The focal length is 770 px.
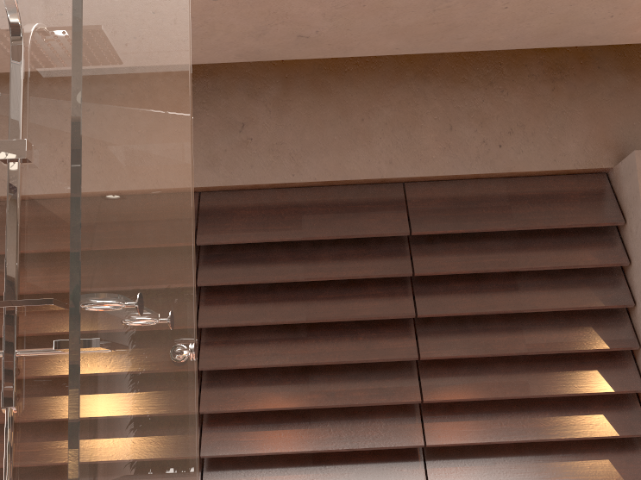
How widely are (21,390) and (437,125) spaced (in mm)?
2406

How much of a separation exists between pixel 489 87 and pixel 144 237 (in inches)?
105

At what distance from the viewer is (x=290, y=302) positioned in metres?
3.47

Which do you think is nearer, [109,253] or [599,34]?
[109,253]

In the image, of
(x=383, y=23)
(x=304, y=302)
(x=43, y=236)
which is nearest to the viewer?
(x=43, y=236)

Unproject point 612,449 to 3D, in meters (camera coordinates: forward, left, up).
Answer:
(3.34, -1.29, -0.93)

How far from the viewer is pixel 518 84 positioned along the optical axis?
12.2 feet

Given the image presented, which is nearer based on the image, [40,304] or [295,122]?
[40,304]

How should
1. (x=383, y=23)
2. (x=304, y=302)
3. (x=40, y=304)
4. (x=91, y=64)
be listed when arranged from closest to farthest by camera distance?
(x=91, y=64) < (x=40, y=304) < (x=383, y=23) < (x=304, y=302)

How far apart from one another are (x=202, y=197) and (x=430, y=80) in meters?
1.23

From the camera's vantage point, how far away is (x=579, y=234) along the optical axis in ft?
11.7

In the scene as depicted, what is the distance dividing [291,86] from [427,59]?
67 centimetres

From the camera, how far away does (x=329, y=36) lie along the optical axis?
328 centimetres

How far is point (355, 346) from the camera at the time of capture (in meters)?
3.41

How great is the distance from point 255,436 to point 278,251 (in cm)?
85

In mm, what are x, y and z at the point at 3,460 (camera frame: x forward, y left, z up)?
(1799, 750, -523)

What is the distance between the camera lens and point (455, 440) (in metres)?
3.29

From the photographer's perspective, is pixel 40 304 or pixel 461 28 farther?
pixel 461 28

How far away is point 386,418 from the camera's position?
338 cm

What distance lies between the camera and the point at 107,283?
3.74 ft

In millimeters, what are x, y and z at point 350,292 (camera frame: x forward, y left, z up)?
(3501, -139, -242)

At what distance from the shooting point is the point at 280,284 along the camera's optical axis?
355 cm

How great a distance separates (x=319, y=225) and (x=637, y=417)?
5.42ft
